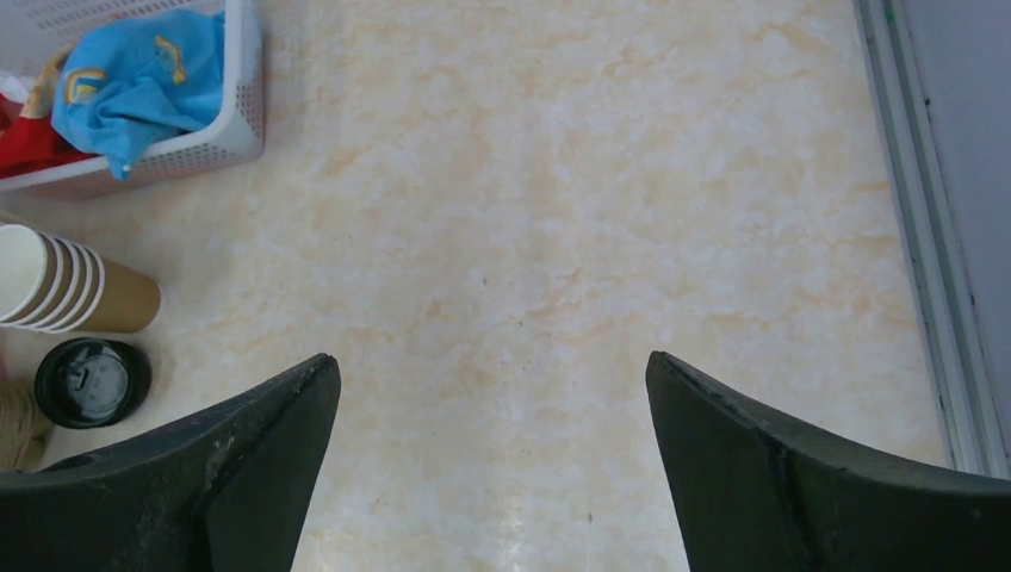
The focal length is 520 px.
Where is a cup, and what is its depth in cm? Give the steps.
Pixel: (26, 249)
Edges: (28, 228), (28, 314)
Span in the image = 314 - 228 = 86 px
True span ≈ 7.7 cm
Distance = focal length · true span / span in the image = 520 · 7.7 / 86 = 46.6 cm
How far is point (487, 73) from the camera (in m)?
0.566
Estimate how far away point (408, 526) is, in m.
0.472
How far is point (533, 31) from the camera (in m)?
0.568
